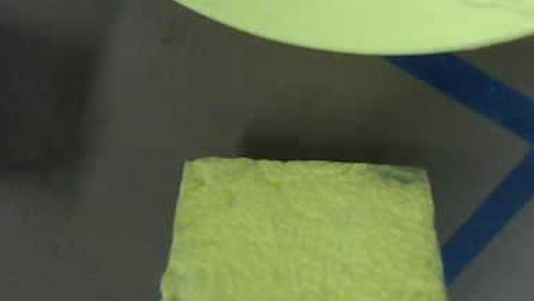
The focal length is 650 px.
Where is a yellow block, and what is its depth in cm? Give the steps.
Position in the image: (308, 277)
Endpoints: (160, 287), (444, 287)
Span in the image = 444 − 160 = 284 px
True span ≈ 6.0 cm
Depth = focal length × true span / span in the image = 650 × 6.0 / 284 = 13.7 cm
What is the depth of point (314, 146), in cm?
17.8
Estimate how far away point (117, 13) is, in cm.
16.8
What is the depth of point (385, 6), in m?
0.15
